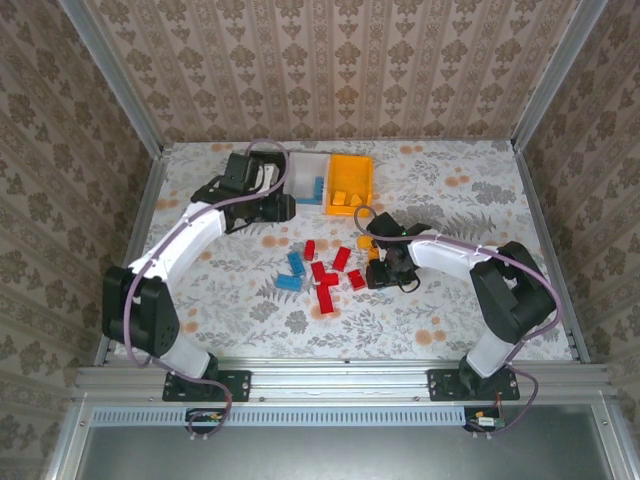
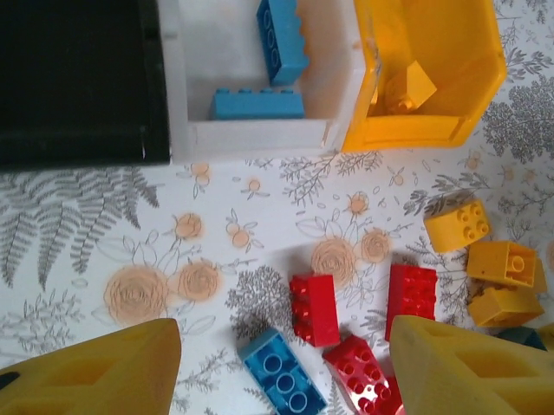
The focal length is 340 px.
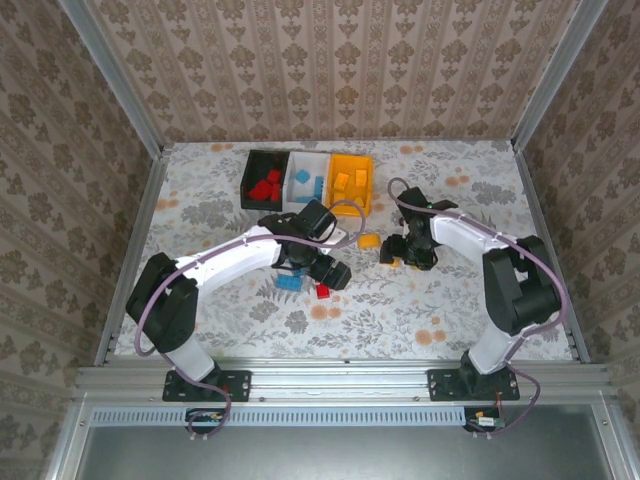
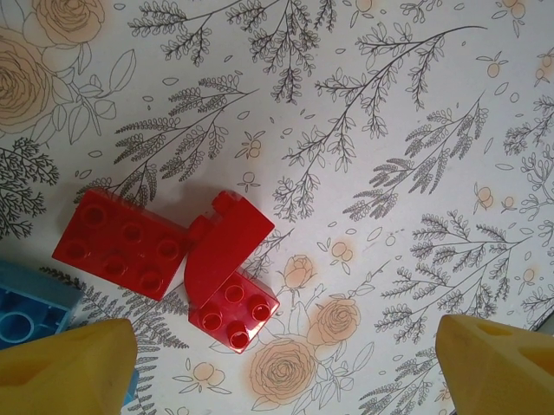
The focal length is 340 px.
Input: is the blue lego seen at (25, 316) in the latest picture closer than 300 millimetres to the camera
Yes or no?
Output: Yes.
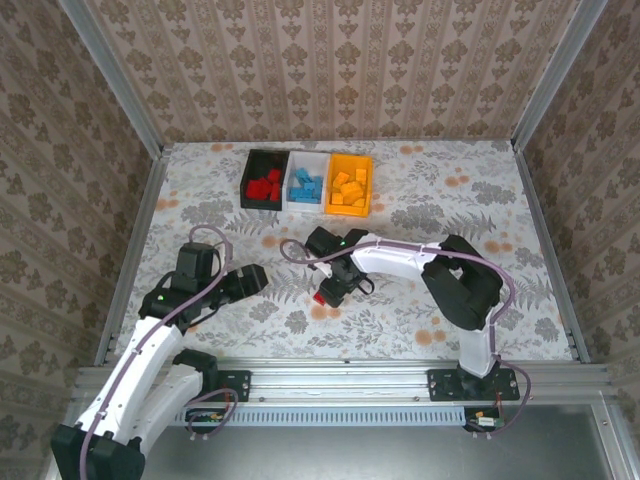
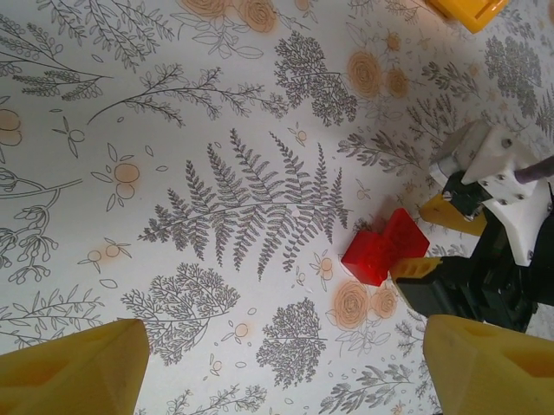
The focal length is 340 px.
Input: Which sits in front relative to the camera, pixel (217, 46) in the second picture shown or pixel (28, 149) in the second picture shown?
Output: I'd say pixel (28, 149) in the second picture shown.
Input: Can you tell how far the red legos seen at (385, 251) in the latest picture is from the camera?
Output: About 266 millimetres from the camera.
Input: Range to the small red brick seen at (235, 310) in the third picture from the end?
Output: 157 millimetres or so.
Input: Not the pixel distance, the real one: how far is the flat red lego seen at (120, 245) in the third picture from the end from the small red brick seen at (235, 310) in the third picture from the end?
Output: About 58 millimetres apart.
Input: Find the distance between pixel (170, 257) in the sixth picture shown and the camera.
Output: Depth: 200 millimetres.
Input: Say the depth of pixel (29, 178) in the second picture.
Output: Its depth is about 218 millimetres.
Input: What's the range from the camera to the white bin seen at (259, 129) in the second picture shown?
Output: Its depth is about 223 millimetres.
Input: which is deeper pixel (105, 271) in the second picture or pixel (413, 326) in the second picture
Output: Pixel (105, 271) in the second picture is farther.
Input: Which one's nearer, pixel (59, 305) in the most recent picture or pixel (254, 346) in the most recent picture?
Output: Pixel (59, 305) in the most recent picture, it seems.
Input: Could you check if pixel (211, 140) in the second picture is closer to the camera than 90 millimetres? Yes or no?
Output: No.
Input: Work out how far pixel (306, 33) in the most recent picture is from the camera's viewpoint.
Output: Roughly 257 millimetres.
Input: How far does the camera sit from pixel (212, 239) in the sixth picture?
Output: About 214 millimetres.
